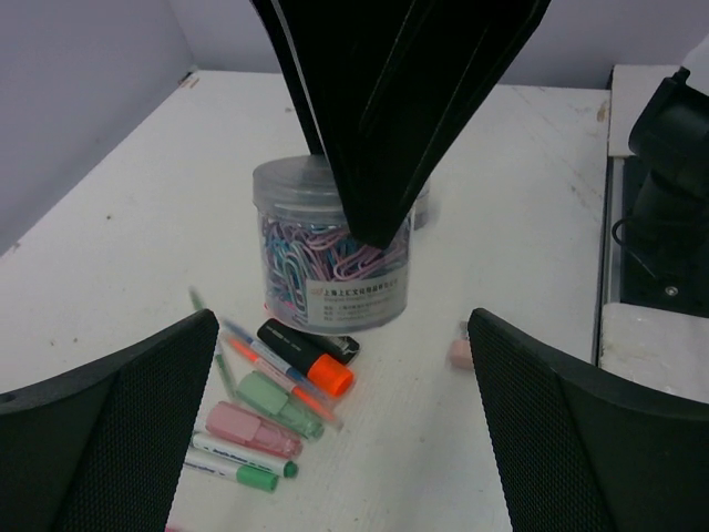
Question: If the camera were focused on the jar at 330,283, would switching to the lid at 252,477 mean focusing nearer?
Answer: no

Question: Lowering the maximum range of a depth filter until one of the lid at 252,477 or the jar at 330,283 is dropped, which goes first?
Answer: the lid

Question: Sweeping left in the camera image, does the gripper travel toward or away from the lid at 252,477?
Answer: toward

